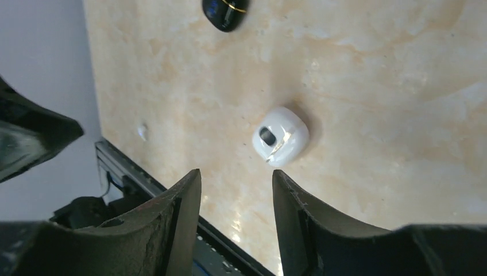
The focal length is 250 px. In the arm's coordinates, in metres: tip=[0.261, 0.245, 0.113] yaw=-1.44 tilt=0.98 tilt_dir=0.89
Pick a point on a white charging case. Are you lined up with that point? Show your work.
White charging case: at (281, 134)
Spot straight below the gripper: (319, 146)
Gap right in the image ≈ -0.023 m
Gap up in the image ≈ 0.010 m
Image right, in the arm's axes = (cos(yaw), sin(yaw)) = (cos(-1.44), sin(-1.44)) = (0.130, -0.991)
Image up, in the arm's axes = (-sin(yaw), cos(yaw)) = (0.991, 0.130)
Move = gap right * image right + gap up * image up = -0.023 * (0.130, -0.991) + 0.010 * (0.991, 0.130) = (0.007, 0.024) m
Goal = tip + move = (0.261, 0.245) + (0.007, 0.024) = (0.268, 0.269) m
Distance to move = sqrt(0.007^2 + 0.024^2) = 0.025 m
Lined up (within 0.02 m)? 0.025 >= 0.02, so no
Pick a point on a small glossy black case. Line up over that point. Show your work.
Small glossy black case: at (225, 11)
Spot straight below the gripper: (319, 146)
Gap right in the image ≈ -0.089 m
Gap up in the image ≈ 0.119 m
Image right, in the arm's axes = (cos(yaw), sin(yaw)) = (cos(-1.44), sin(-1.44)) = (0.130, -0.991)
Image up, in the arm's axes = (-sin(yaw), cos(yaw)) = (0.991, 0.130)
Move = gap right * image right + gap up * image up = -0.089 * (0.130, -0.991) + 0.119 * (0.991, 0.130) = (0.106, 0.104) m
Goal = tip + move = (0.261, 0.245) + (0.106, 0.104) = (0.367, 0.349) m
Distance to move = sqrt(0.106^2 + 0.104^2) = 0.148 m
Lined up already (within 0.02 m)? 0.148 >= 0.02, so no
